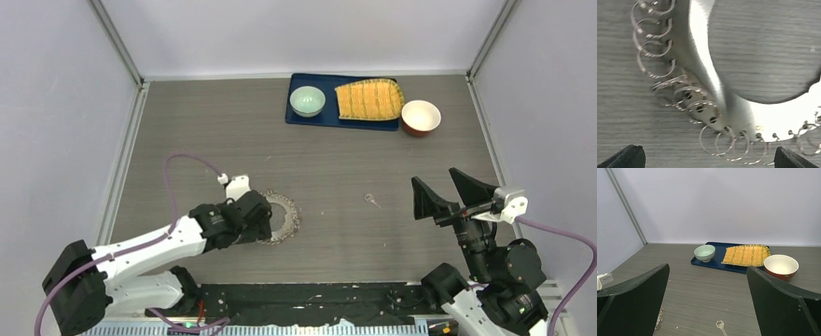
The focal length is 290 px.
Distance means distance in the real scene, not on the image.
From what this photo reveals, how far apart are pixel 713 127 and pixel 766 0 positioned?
85 mm

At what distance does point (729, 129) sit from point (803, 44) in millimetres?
73

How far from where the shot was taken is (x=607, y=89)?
0.174m

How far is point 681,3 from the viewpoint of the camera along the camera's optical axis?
0.170m

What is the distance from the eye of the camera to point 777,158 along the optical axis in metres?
0.142

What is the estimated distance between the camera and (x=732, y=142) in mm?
192

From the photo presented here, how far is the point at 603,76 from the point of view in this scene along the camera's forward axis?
17.3cm

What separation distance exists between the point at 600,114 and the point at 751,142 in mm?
101

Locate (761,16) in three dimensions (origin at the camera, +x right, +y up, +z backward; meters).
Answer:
(0.032, 0.040, -0.178)

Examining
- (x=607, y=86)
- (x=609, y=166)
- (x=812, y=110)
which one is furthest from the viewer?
(x=812, y=110)

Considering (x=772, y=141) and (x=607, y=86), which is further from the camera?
(x=772, y=141)

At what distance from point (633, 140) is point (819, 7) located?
144 mm

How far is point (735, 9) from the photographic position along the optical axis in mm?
175

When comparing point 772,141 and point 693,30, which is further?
point 772,141

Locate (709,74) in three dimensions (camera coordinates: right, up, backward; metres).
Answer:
(0.000, 0.006, -0.181)

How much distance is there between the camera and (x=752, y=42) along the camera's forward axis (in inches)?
7.10

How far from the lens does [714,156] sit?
0.632 ft

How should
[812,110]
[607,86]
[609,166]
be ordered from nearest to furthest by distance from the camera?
[609,166] < [607,86] < [812,110]

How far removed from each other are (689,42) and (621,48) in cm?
4.0

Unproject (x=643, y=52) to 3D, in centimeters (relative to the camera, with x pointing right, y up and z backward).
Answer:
(-3.9, 1.8, -17.3)

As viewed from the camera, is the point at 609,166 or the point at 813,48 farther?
the point at 813,48

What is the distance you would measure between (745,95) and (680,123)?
0.046 meters

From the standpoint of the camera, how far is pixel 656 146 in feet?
0.609
